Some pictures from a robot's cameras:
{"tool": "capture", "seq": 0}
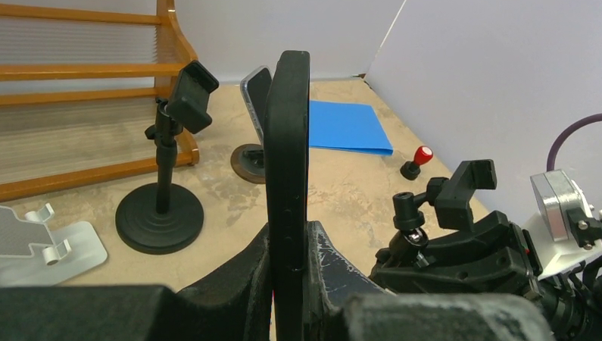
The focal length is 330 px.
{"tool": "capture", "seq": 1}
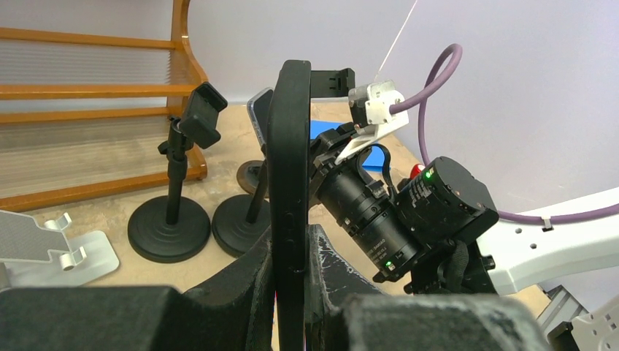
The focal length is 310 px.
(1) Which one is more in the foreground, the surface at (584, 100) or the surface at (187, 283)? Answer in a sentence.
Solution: Pretty sure it's the surface at (187, 283).
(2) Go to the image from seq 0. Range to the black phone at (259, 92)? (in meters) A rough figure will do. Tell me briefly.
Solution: Around 0.48 metres.
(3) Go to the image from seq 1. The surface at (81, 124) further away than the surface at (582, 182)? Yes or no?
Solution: no
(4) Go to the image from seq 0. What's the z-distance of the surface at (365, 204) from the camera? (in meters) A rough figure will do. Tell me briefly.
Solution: Roughly 0.61 metres from the viewpoint.
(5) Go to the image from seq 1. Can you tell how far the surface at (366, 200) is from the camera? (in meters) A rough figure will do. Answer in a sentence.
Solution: I'd estimate 0.30 metres.
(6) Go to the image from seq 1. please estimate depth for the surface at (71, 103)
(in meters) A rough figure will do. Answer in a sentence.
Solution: I'd estimate 0.53 metres.
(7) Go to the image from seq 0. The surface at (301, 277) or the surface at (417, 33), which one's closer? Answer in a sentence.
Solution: The nearer one is the surface at (301, 277).
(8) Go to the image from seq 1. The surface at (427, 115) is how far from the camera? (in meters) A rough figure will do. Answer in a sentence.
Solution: The depth is 0.88 metres.
